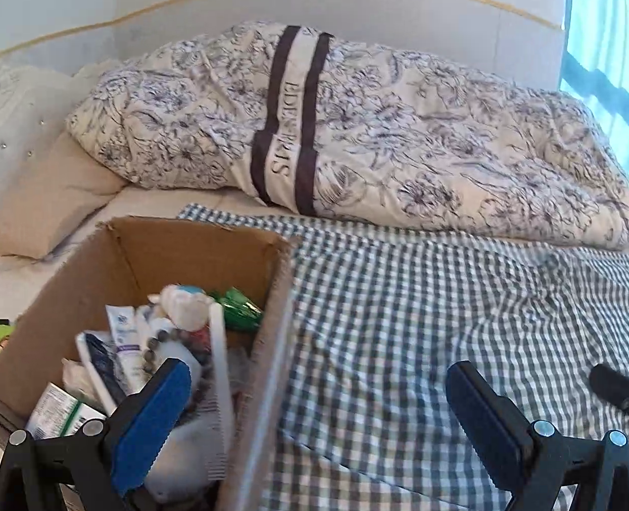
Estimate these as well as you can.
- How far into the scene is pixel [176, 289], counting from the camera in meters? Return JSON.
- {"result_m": 0.303}
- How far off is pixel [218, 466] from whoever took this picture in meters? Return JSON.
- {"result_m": 0.202}
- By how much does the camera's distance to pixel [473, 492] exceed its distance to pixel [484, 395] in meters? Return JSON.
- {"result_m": 0.127}
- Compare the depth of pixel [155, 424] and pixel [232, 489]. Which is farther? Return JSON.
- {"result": "pixel [232, 489]"}
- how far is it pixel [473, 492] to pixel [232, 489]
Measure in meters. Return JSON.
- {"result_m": 0.235}
